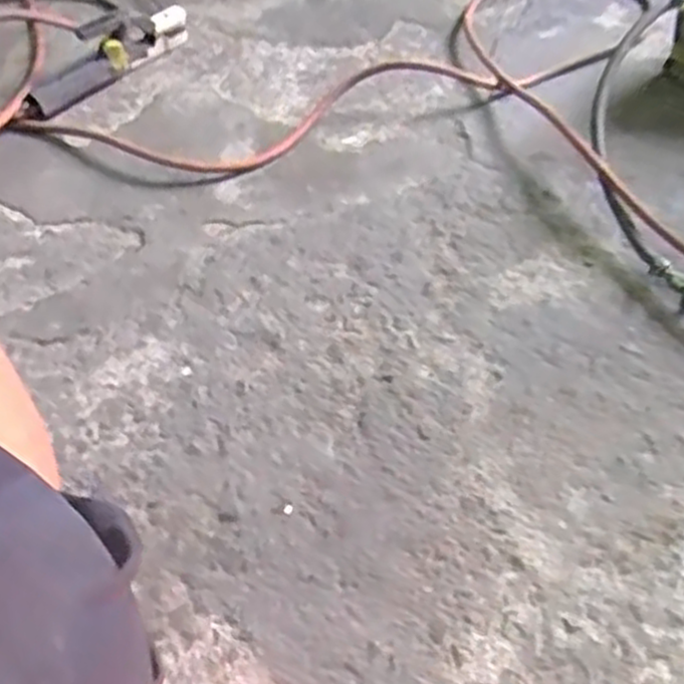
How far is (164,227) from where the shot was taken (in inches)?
31.12

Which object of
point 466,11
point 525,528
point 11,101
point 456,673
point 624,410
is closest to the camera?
point 456,673

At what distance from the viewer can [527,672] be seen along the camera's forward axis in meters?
0.55

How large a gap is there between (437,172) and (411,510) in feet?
1.29

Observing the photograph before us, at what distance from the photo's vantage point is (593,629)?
0.57m

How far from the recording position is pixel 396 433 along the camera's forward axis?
2.130ft

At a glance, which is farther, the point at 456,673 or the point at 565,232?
the point at 565,232

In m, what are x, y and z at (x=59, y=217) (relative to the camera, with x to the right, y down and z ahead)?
(-0.293, -0.129, 0.813)

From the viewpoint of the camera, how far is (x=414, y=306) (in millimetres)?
722

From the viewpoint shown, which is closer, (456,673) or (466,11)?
(456,673)

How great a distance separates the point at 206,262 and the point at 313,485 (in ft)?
0.85

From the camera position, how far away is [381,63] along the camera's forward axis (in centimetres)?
98.5

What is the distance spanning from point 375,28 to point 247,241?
458 millimetres

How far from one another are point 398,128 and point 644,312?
351mm

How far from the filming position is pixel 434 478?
2.062ft

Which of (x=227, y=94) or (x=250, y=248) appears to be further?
(x=227, y=94)

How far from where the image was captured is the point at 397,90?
93.8cm

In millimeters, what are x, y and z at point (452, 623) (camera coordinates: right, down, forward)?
(83, 210, 568)

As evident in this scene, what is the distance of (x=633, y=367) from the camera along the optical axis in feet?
2.28

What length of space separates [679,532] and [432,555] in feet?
0.66

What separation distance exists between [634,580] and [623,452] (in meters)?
0.11

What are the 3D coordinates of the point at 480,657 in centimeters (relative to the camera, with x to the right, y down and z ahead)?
(10.1, 23.1, 55.5)

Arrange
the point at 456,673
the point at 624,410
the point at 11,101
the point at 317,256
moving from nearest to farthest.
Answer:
the point at 456,673
the point at 624,410
the point at 317,256
the point at 11,101
